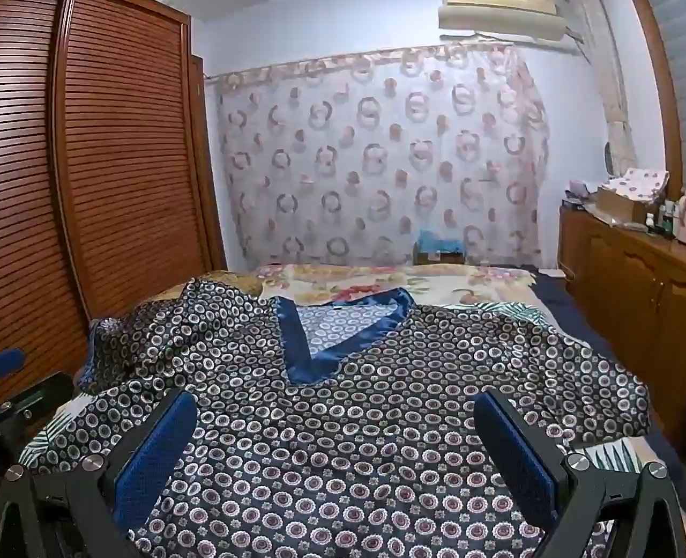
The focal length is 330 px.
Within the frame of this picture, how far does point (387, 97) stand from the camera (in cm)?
194.7

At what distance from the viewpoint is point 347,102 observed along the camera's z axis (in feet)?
6.61

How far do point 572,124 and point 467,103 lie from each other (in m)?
0.75

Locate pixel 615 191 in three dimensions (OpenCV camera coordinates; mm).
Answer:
(1413, -473, 1255)

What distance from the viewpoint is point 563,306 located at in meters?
1.07

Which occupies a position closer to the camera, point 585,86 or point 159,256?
point 159,256

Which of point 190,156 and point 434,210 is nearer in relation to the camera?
point 190,156

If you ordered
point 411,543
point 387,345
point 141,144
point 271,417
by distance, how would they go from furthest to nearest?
point 141,144, point 387,345, point 271,417, point 411,543

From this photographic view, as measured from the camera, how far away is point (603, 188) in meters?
1.35

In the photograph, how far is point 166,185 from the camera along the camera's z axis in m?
1.21

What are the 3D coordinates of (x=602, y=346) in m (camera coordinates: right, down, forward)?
(0.816, 0.200, 0.795)

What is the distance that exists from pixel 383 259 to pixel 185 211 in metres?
1.38

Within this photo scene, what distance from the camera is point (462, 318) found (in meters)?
0.46

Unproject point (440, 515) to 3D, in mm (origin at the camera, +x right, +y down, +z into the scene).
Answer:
(72, 171, 192)

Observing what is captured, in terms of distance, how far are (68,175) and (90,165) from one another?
10.3cm

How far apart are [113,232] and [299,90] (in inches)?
65.62

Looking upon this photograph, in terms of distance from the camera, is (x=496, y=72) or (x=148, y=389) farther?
(x=496, y=72)

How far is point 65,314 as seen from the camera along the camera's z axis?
2.473 ft

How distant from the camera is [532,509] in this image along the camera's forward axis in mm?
62

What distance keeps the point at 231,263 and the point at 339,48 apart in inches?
72.85

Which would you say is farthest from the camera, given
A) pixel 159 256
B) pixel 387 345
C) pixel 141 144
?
pixel 159 256

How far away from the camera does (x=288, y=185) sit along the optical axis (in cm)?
229.7

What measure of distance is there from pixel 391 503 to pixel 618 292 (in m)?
1.64
